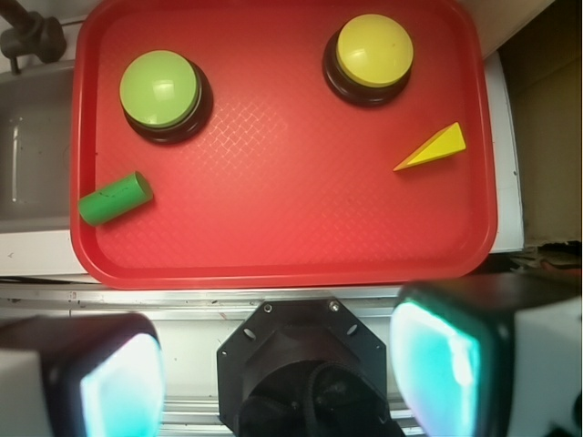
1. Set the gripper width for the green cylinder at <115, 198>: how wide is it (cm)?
approx. 2.8 cm
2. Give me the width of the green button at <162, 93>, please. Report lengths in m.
approx. 0.075 m
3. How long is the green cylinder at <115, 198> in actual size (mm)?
approx. 64 mm
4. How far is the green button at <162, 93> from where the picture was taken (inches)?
approx. 10.4 in
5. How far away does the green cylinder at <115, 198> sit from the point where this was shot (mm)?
approx. 262 mm
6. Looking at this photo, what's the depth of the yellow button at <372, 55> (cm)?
approx. 26.1 cm
